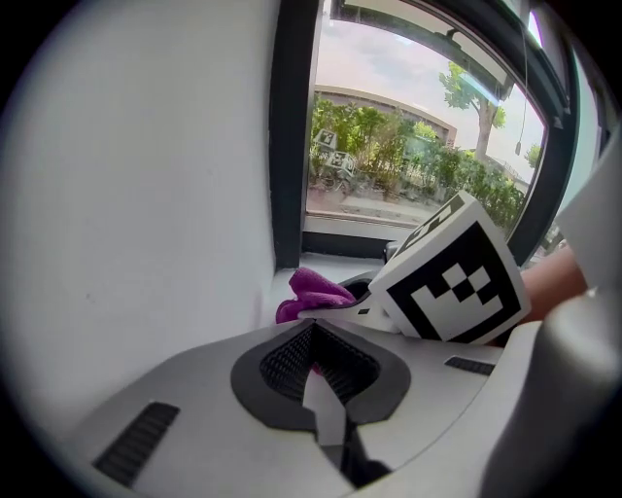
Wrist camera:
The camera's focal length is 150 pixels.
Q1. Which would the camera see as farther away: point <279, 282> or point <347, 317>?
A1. point <279, 282>

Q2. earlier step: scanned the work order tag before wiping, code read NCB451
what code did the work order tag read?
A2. NCB451

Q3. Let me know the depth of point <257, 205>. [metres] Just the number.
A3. 0.150

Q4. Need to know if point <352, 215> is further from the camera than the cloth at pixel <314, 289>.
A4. Yes

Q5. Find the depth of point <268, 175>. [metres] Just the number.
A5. 0.167

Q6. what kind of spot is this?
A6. indoors, beside a window

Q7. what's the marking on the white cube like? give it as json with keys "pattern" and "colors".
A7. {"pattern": "blocky square marker", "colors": ["black", "white"]}

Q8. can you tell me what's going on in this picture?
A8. a gripper camera looks toward a window with greenery outside, with a purple cloth and another device carrying a black and white marker cube near the sill.

